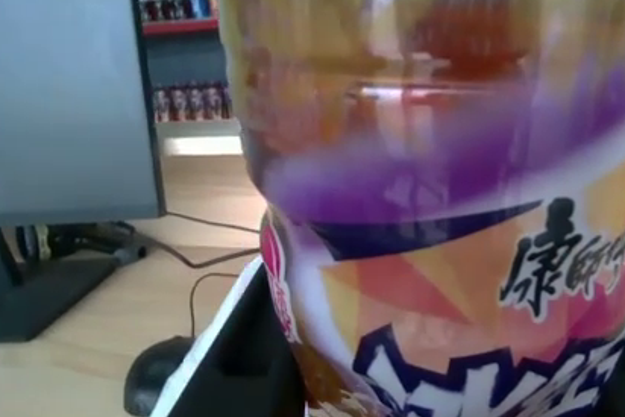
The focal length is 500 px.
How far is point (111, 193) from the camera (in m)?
0.530
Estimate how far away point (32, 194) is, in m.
0.538
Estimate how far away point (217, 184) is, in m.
0.686
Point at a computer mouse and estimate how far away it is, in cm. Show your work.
Position in the image: (158, 360)
Opposite edges: (127, 410), (171, 338)
Span in the image = √((171 − 127)² + (410 − 338)²) = 84 px
Real span ≈ 6.8 cm
Distance from the camera = focal length × real span / span in the image = 500 × 6.8 / 84 = 40.5 cm
